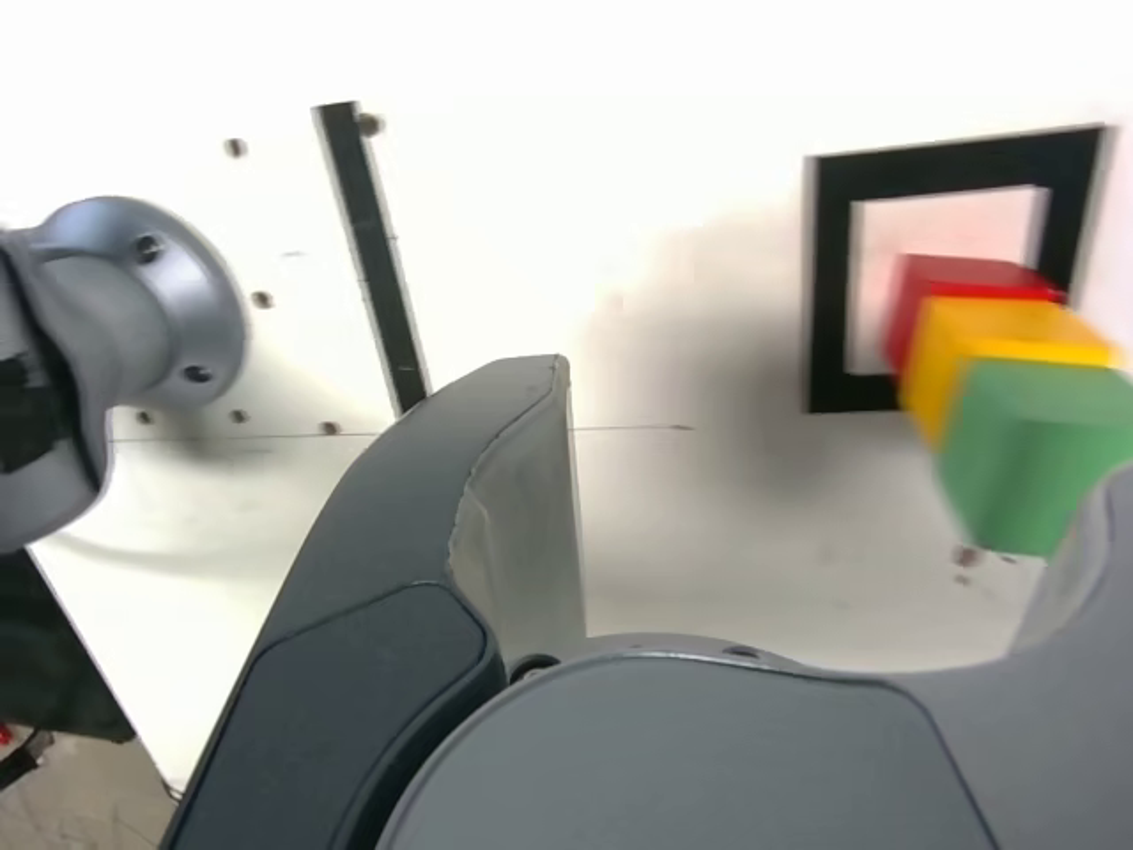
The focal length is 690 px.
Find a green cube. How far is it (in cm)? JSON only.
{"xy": [1036, 429], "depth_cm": 16.6}
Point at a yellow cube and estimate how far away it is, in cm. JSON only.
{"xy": [962, 332], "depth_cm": 20.5}
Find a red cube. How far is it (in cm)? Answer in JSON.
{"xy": [923, 275], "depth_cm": 24.3}
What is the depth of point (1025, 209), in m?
0.249
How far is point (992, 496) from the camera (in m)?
0.178
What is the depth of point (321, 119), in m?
0.280
